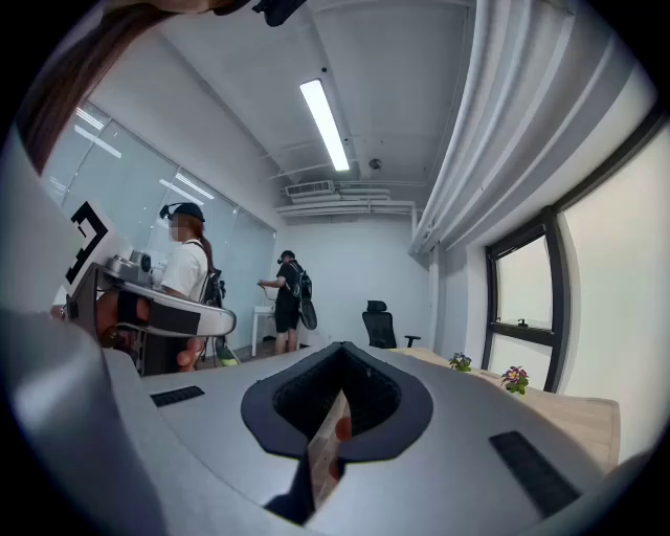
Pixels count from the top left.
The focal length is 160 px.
whats closer to the camera the spot at 326,326 or the spot at 352,144
Format: JSON
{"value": "spot at 352,144"}
Roughly how far is the spot at 426,250 from the spot at 245,263 in the actual scene? [metres] Roughly is fine. Format: JSON
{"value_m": 3.0}
How far is the spot at 326,326 from the spot at 384,214? [metres] Roughly is fine. Format: JSON
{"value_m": 2.4}
